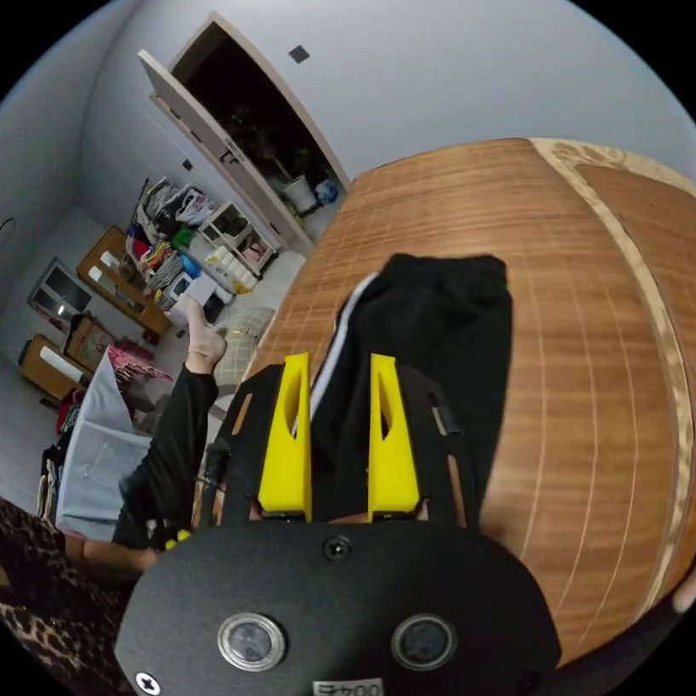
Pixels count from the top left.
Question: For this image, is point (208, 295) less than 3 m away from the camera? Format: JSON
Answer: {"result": true}

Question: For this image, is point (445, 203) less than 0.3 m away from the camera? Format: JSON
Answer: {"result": false}

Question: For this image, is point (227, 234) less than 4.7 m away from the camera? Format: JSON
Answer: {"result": true}

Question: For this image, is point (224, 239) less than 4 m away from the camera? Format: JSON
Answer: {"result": true}

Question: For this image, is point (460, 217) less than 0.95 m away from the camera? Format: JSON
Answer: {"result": true}

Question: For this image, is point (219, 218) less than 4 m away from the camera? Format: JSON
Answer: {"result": true}

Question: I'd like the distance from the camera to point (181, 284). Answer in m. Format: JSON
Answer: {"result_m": 2.07}

